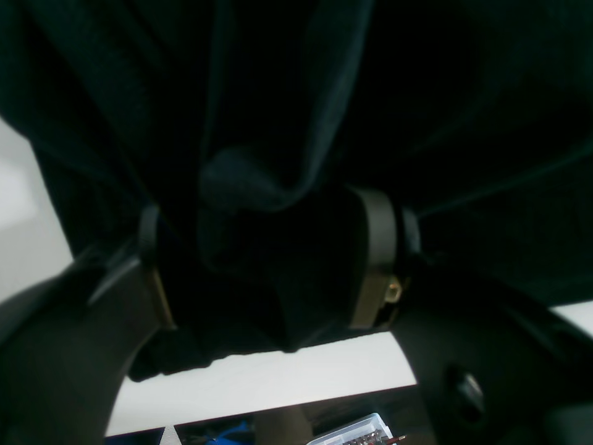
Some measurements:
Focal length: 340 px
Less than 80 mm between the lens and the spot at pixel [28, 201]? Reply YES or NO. NO
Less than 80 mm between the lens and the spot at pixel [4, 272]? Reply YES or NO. NO
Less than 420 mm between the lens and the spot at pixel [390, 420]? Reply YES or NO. NO
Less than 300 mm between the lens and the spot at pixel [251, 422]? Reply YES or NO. NO
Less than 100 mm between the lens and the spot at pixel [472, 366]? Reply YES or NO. YES
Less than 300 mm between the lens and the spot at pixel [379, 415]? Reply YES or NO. NO
